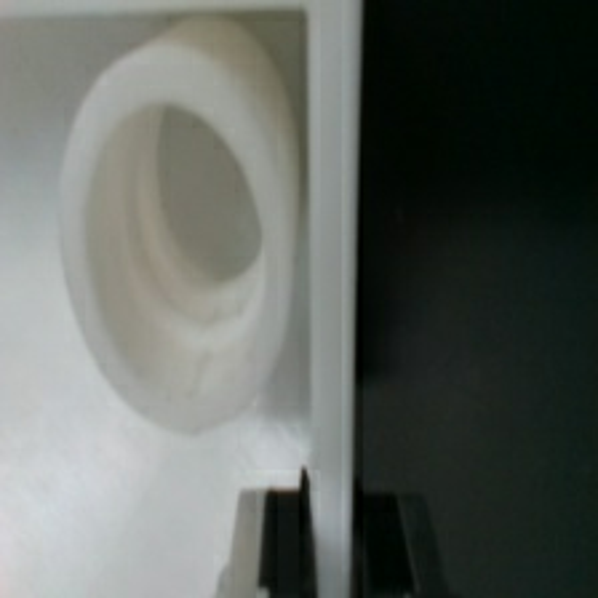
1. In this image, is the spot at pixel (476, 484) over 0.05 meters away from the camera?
Yes
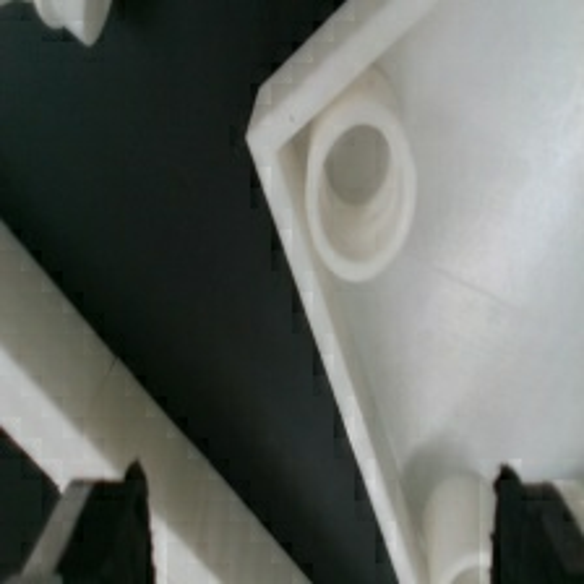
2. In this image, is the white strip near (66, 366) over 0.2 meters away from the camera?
No
